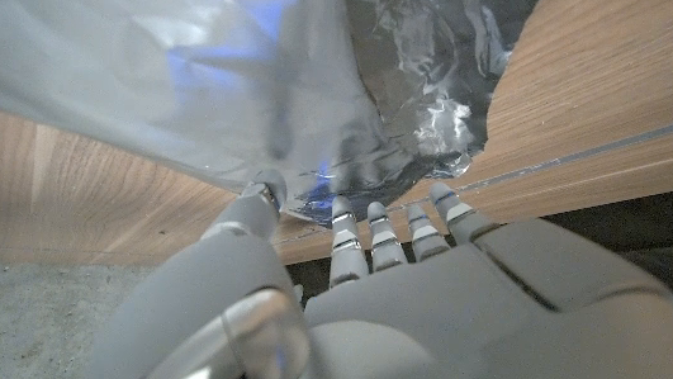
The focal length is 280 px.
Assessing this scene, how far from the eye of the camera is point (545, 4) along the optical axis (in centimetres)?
12.6

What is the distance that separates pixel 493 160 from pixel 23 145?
0.390 m

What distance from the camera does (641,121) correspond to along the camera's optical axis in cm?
21.8

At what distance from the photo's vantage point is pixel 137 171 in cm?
26.9

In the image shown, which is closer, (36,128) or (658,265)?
(36,128)

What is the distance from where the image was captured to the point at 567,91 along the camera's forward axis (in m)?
0.183

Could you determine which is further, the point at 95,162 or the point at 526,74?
the point at 95,162

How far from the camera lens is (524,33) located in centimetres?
14.0

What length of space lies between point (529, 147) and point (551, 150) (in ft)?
0.091

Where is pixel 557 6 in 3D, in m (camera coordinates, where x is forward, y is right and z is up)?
(0.127, 0.103, 0.078)

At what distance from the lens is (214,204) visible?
36.5cm

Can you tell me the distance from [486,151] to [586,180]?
7.44 inches

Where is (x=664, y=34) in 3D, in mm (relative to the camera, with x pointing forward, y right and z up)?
(143, 175, 76)

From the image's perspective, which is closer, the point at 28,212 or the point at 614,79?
the point at 614,79

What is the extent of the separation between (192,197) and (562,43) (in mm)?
354

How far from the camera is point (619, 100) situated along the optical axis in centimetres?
19.3

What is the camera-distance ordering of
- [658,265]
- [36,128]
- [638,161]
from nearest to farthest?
[36,128], [638,161], [658,265]

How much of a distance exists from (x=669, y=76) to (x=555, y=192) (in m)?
0.229

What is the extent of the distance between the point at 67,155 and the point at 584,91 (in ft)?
1.261

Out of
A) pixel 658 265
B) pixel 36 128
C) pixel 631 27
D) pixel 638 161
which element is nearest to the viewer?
pixel 631 27

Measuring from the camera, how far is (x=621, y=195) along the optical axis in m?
0.402

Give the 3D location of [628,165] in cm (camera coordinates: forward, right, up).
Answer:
(30.0, 32.8, 2.5)

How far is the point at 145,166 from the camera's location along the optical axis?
0.851ft
